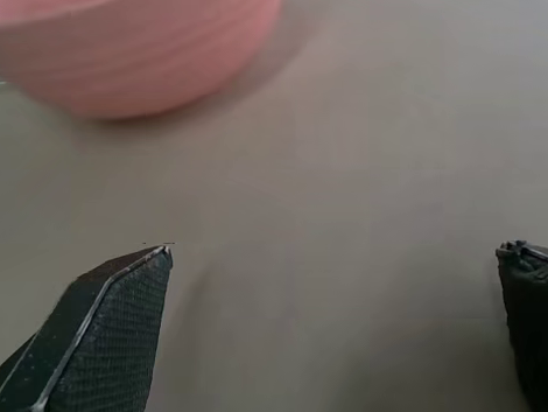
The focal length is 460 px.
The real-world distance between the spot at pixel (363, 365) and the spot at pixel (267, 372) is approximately 0.8 inches.
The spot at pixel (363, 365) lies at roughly 3.7 inches from the camera.
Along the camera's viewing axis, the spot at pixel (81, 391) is 2.4 inches out.
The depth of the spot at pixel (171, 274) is 4.8 inches.
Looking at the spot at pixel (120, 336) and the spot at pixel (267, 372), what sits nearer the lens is the spot at pixel (120, 336).
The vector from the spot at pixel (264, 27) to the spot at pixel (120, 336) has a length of 5.7 inches.
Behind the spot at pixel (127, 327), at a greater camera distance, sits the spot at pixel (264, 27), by 4.2 inches.
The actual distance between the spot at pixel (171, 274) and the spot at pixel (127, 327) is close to 1.8 inches.
